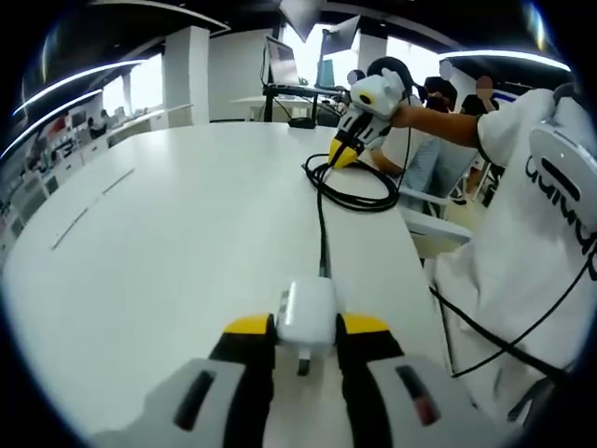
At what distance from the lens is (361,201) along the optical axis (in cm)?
25.8

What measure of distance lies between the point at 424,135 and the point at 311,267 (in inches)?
30.64

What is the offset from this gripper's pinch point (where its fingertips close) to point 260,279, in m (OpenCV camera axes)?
(-0.034, -0.002, 0.038)

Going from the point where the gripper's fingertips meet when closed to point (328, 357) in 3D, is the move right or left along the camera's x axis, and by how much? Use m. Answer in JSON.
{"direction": "right", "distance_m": 0.021}

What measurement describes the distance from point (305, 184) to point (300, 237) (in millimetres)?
118

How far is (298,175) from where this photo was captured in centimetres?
32.1

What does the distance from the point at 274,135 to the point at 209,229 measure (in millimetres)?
407

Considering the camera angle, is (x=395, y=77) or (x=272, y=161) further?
(x=272, y=161)

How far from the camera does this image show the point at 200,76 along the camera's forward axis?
283.7cm

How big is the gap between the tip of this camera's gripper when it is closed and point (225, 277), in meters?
0.074

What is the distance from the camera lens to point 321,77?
1289 mm

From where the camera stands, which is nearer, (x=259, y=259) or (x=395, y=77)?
(x=259, y=259)

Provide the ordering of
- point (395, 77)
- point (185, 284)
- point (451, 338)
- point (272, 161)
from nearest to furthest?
point (185, 284)
point (451, 338)
point (395, 77)
point (272, 161)

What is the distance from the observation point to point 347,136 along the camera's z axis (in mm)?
329

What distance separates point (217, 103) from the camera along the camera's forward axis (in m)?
3.985

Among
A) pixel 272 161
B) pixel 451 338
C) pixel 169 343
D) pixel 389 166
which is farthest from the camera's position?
pixel 389 166

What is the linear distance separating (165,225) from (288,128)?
0.537 m

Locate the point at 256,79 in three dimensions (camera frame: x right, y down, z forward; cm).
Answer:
(-109.9, -339.7, 363.9)

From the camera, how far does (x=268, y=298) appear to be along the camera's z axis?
0.149 metres

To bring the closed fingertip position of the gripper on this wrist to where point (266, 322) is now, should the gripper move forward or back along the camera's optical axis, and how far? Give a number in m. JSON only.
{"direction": "back", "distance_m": 0.031}

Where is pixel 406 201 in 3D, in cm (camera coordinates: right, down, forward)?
(46.0, -10.0, 78.3)

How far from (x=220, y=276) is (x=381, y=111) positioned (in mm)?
326

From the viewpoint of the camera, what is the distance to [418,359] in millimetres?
53

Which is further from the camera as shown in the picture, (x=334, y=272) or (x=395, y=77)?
(x=395, y=77)

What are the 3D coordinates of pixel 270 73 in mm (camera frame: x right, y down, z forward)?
(-133, -614, 622)

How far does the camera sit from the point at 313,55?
3.101 m

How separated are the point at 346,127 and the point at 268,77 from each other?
595 millimetres
